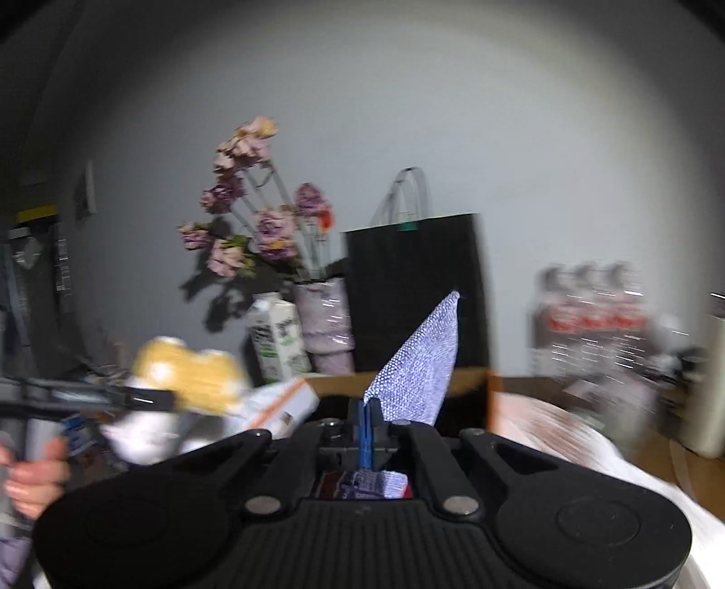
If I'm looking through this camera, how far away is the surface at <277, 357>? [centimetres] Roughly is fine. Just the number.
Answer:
68
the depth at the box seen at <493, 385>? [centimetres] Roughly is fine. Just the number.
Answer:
42
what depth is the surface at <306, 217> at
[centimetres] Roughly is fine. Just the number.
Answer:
56
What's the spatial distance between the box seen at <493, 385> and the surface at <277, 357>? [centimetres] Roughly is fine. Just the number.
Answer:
44
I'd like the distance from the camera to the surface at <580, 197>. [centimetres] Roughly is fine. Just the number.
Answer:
47
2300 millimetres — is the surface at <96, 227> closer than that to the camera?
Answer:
Yes
